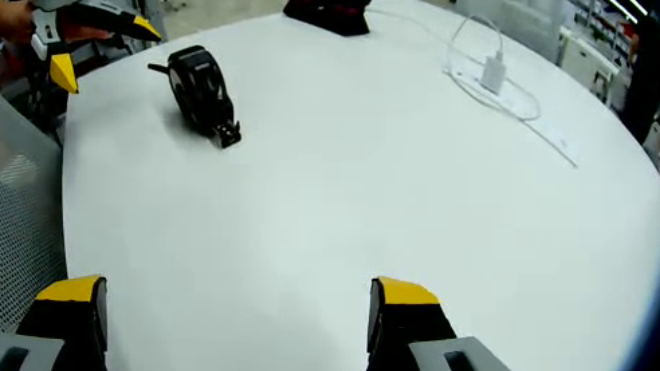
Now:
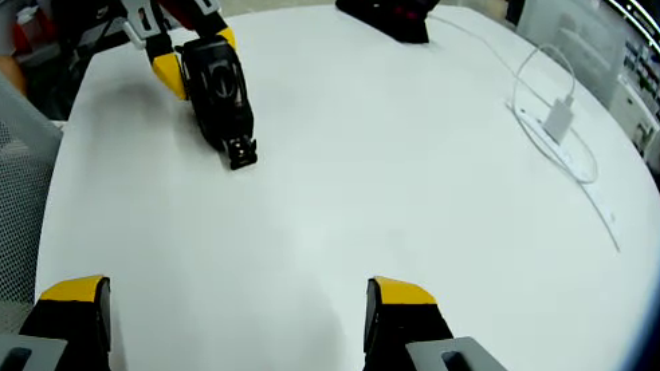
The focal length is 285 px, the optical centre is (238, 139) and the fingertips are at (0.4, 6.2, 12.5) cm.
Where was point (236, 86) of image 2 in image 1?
[218, 82]
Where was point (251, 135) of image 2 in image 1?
[233, 120]
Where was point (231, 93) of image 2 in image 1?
[215, 87]
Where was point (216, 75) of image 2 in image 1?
[203, 74]
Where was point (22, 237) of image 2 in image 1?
[39, 243]
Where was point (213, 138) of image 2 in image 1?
[203, 127]
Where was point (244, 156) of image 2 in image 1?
[231, 135]
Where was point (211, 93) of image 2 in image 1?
[200, 88]
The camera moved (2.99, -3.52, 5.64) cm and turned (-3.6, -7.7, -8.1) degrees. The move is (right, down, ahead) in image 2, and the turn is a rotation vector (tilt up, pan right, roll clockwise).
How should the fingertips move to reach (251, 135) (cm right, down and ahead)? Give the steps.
Same point in image 1: (233, 120)
Lens distortion: small
Without the rotation = (233, 120) rotated by (3.6, 7.7, 8.1) degrees = (275, 104)
Disparity in y = 104 - 135 = -31 px
Pixels from centre = 104 - 139 = -35 px
Depth = (focal length * move down - pixels from centre * move ahead) / disparity = (285 * (-3.52) - (-35) * 5.64) / (-31) = (-1003.2 - (-197.4)) / (-31) = -805.8 / (-31) = 26.0 cm
Right of the camera = (x - centre x) * depth / focal length = (251 - 238) * 26.0 / 285 = 1.2 cm
Down from the camera = (y - centre y) * depth / focal length = (135 - 139) * 26.0 / 285 = -0.4 cm
Offset = (right, down, depth) - fingertips = (1.2, -0.4, 26.0) - (0.4, 6.2, 12.5) = (0.8, -6.6, 13.5) cm
Between the fingers? no
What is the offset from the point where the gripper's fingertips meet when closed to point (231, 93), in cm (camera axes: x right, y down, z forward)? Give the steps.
Same point in image 1: (215, 87)
Lens distortion: small
Without the rotation = (215, 87) rotated by (3.6, 7.7, 8.1) degrees = (262, 68)
Disparity in x = 262 - 231 = 31 px
Pixels from centre = 262 - 238 = 24 px
Depth = (focal length * move right - pixels from centre * move ahead) / disparity = (285 * 2.99 - 24 * 5.64) / 31 = (852.15 - 135.36) / 31 = 716.79 / 31 = 23.1 cm
Right of the camera = (x - centre x) * depth / focal length = (231 - 238) * 23.1 / 285 = -0.6 cm
Down from the camera = (y - centre y) * depth / focal length = (93 - 139) * 23.1 / 285 = -3.7 cm
Offset = (right, down, depth) - fingertips = (-0.6, -3.7, 23.1) - (0.4, 6.2, 12.5) = (-1.0, -9.9, 10.6) cm
Between the fingers? no
